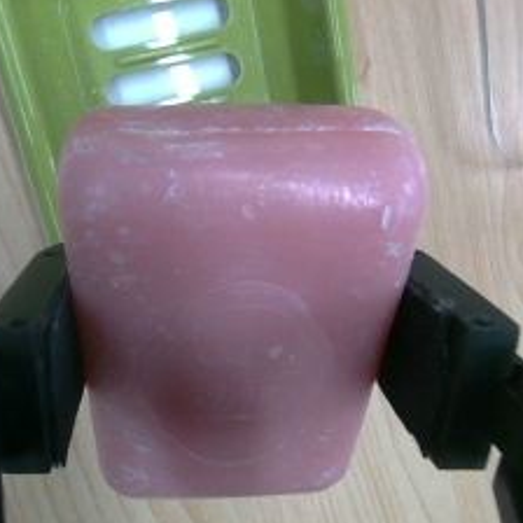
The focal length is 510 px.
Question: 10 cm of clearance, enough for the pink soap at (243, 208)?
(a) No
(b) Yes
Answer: (b)

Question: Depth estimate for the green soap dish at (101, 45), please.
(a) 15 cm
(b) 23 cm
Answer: (a)

